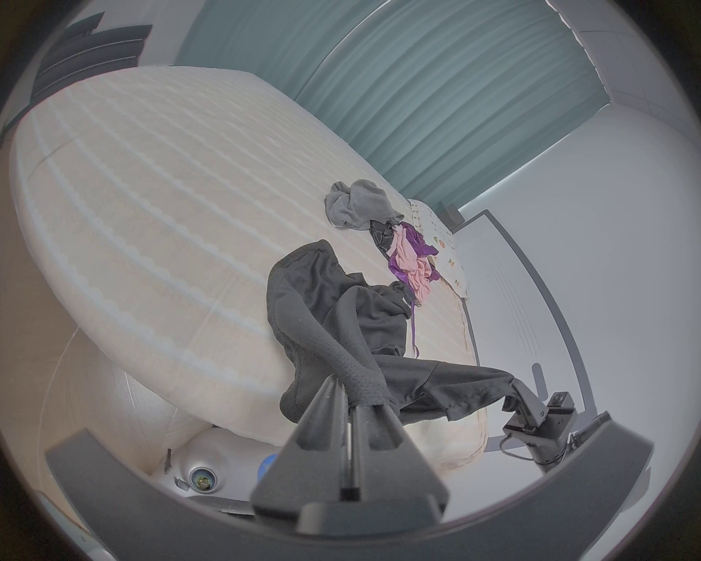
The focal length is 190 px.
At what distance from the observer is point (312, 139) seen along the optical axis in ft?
2.387

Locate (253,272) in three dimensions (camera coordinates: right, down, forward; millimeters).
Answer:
(-156, -13, 287)

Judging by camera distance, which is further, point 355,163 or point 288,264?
point 355,163

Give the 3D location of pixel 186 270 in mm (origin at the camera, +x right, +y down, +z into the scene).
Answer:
(-227, -13, 212)

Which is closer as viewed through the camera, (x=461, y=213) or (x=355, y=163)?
(x=355, y=163)

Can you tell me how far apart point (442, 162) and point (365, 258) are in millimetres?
1432

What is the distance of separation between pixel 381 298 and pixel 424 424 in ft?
1.074

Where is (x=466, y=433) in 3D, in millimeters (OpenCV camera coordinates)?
(388, 508, 455)

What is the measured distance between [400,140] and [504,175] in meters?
0.991

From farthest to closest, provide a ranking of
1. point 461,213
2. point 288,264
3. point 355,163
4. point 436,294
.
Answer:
point 461,213 → point 355,163 → point 436,294 → point 288,264

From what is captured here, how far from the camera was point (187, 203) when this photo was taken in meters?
0.245

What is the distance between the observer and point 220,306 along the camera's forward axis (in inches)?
8.97

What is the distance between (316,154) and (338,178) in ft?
0.471

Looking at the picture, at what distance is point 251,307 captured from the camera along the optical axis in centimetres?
25.9

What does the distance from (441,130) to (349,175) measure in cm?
107.4

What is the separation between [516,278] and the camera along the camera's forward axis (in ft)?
2.614

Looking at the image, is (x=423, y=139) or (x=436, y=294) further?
(x=423, y=139)

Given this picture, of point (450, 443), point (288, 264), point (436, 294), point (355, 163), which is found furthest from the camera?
point (355, 163)

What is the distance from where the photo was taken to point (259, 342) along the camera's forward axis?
0.243 m

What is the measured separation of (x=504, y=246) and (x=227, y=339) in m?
1.359

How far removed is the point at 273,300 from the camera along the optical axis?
27.5 centimetres

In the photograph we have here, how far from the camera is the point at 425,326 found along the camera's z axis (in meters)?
0.584

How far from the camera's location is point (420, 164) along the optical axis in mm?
1394
